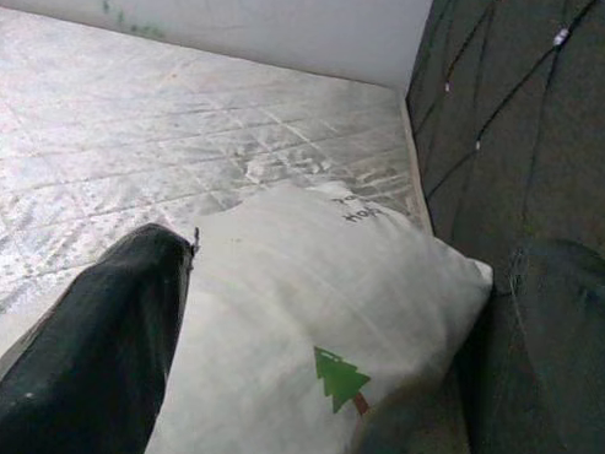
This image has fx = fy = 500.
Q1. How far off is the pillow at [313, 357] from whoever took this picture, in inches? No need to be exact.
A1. Estimated at 14 in.

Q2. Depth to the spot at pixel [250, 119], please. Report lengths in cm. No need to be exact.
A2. Depth: 105 cm.

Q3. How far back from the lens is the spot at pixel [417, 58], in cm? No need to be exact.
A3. 124 cm, roughly.

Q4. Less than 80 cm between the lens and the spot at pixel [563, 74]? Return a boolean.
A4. true

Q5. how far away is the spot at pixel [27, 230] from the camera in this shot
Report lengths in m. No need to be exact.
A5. Roughly 0.67 m from the viewpoint.

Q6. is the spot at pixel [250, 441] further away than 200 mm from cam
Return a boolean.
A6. true

